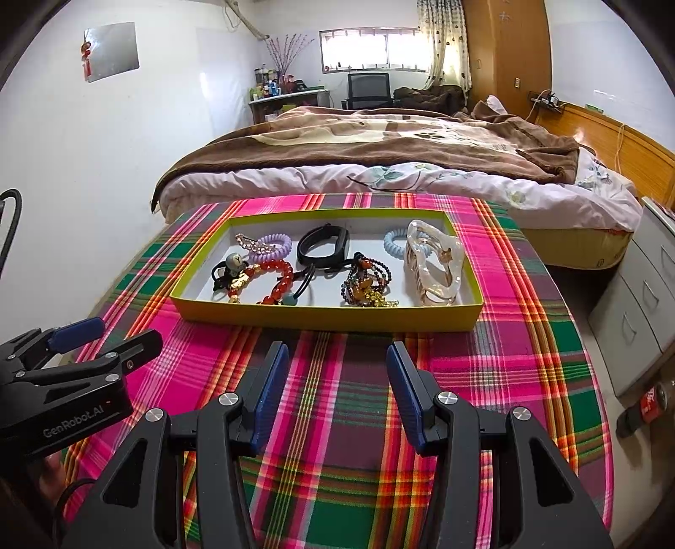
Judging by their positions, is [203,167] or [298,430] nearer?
[298,430]

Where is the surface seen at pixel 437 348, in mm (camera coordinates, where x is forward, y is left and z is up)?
(191, -81, -51)

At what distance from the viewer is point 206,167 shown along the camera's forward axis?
0.707 meters

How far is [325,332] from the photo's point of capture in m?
0.214

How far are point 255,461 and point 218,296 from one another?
6.80 inches

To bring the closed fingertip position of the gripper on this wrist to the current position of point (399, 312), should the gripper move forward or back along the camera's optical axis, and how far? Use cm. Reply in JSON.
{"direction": "forward", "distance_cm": 5.5}

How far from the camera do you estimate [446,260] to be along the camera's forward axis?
0.231m

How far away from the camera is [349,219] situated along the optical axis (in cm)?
30.5

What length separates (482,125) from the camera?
1.260 meters

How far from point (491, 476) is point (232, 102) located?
267.2cm

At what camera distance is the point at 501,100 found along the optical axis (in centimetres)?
131.5

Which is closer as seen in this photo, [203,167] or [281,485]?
[281,485]

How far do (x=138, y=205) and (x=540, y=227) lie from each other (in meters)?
1.874

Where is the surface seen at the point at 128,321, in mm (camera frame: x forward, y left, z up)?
(240, 254, -46)

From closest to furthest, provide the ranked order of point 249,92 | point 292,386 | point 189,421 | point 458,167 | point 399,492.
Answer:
point 189,421 < point 399,492 < point 292,386 < point 458,167 < point 249,92

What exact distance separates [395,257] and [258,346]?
6.53 inches

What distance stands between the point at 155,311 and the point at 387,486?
0.288 meters

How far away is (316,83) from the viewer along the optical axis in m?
2.178

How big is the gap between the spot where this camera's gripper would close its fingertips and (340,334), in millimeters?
83

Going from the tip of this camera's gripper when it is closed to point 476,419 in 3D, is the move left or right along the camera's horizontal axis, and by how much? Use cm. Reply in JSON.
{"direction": "right", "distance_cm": 4.2}

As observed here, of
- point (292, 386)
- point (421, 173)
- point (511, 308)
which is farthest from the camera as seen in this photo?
point (421, 173)

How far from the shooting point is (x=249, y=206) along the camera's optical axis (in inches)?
16.40

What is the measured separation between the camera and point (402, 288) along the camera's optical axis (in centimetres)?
24.0

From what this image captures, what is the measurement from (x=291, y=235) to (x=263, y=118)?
8.616 ft

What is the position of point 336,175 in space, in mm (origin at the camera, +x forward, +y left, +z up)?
(638, -3, 281)

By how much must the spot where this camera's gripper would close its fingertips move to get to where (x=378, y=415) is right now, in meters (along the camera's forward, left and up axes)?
(0.029, -0.028, -0.053)

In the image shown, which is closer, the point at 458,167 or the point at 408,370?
the point at 408,370
